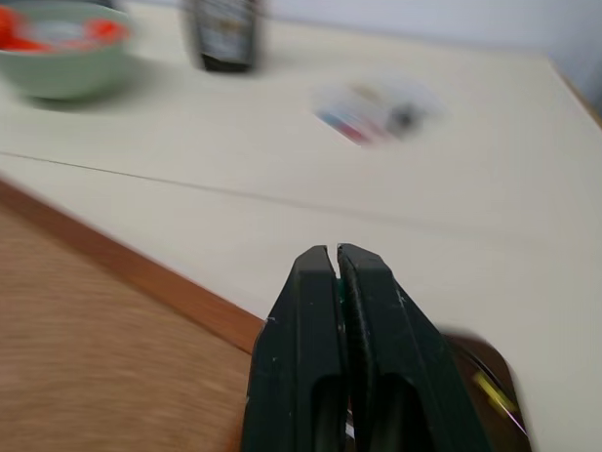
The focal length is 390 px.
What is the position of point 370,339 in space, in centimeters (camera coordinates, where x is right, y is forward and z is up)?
(1.1, 6.4, -1.9)

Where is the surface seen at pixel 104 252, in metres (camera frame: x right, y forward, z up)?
(-0.109, 0.210, -0.015)

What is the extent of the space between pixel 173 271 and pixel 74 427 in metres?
0.081

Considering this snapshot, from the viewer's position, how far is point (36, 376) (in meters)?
0.160

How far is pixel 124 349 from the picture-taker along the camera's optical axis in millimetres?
173

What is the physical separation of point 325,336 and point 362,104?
0.364 m

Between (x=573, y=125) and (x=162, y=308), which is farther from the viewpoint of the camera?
(x=573, y=125)

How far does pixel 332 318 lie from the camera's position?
0.067 m

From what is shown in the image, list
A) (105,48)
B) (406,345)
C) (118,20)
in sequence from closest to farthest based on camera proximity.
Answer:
(406,345) → (105,48) → (118,20)

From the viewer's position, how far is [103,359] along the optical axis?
0.168 m

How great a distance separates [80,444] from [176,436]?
0.035 m

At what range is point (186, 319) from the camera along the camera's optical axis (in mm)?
187

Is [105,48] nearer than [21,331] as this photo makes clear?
No

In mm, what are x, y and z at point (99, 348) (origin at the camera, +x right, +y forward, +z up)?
(-92, 172, -55)

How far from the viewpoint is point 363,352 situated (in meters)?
0.064

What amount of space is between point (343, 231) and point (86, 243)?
0.518ft

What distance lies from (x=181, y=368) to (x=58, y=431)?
50 mm

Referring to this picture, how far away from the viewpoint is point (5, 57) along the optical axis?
29.6 cm

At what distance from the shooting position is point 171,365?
0.557ft

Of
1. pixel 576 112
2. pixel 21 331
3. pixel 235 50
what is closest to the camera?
pixel 21 331

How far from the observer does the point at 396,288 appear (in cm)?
7.4

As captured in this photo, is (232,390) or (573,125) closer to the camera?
(232,390)
